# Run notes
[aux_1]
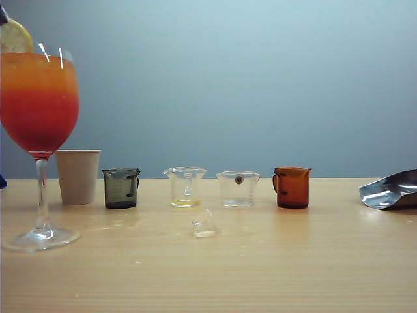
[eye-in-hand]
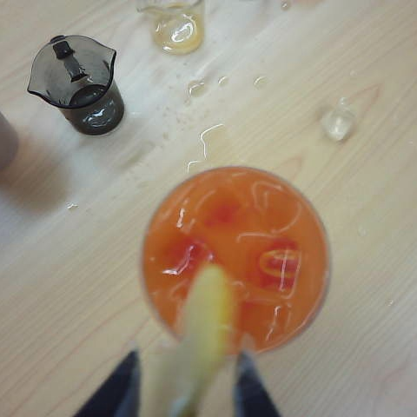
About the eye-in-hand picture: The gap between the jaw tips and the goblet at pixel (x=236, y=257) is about 53 mm.
